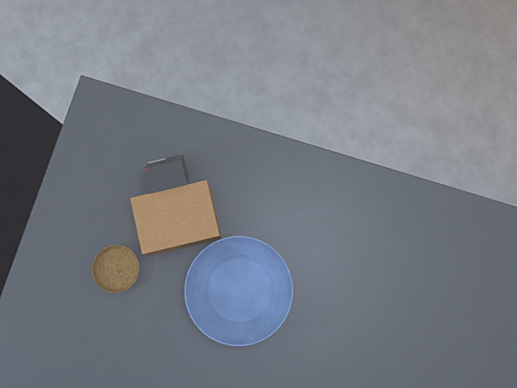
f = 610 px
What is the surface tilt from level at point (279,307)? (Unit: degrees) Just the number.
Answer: 55
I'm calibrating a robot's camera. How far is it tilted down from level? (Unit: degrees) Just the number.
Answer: 82
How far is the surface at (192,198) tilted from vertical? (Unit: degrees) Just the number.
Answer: 90
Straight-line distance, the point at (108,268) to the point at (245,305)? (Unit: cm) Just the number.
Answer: 24.4
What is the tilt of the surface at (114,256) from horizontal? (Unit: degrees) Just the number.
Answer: 0
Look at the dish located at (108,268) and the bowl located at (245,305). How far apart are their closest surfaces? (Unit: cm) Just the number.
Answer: 9.4
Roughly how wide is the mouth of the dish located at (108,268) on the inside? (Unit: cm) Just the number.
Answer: 7.9
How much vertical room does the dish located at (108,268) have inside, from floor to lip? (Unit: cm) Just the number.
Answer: 1.1
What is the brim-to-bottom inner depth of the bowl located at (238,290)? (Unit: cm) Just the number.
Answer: 5.0
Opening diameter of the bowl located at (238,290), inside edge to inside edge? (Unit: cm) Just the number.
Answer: 17.2
